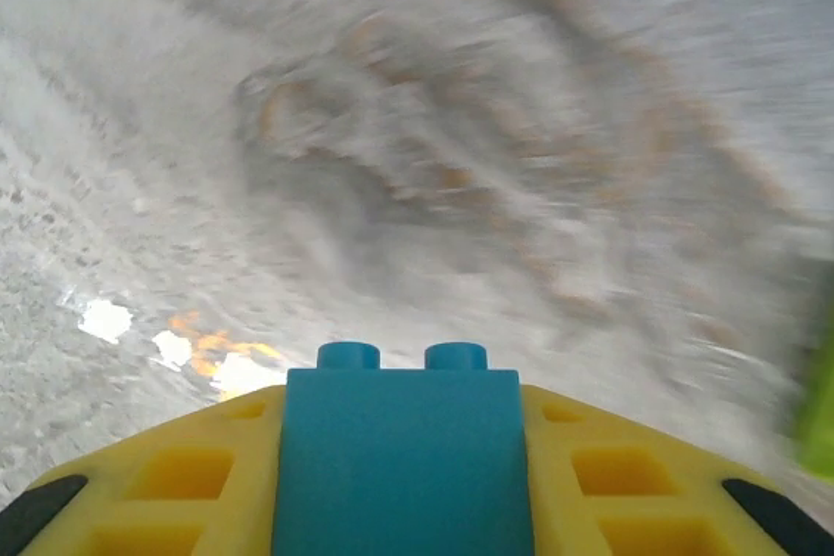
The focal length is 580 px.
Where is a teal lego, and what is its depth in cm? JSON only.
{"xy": [410, 466], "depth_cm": 7.2}
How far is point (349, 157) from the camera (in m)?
0.135
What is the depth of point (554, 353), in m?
0.147
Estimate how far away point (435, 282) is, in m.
0.142
